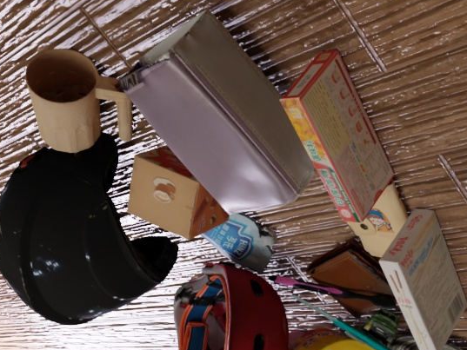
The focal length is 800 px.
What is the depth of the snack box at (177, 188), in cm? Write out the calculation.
Edges: (135, 155), (206, 232)
True span across the view ≈ 12.7 cm
Span in pixels = √((206 − 135)² + (232 − 155)²) = 105 px
Distance = focal length × true span / span in pixels = 800 × 12.7 / 105 = 96.8 cm
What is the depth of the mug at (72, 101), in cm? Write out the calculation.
Edges: (30, 101), (130, 101)
True span across the view ≈ 12.5 cm
Span in pixels = 130 − 30 = 100 px
Distance = focal length × true span / span in pixels = 800 × 12.5 / 100 = 100.0 cm
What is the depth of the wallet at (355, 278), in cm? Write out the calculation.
Edges: (323, 253), (375, 309)
True span across the view ≈ 9.8 cm
Span in pixels = √((375 − 323)² + (309 − 253)²) = 76 px
Distance = focal length × true span / span in pixels = 800 × 9.8 / 76 = 103.2 cm
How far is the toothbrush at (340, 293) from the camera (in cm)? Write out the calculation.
Edges: (272, 281), (396, 303)
True span across the view ≈ 16.2 cm
Span in pixels = √((396 − 272)² + (303 − 281)²) = 126 px
Distance = focal length × true span / span in pixels = 800 × 16.2 / 126 = 102.9 cm
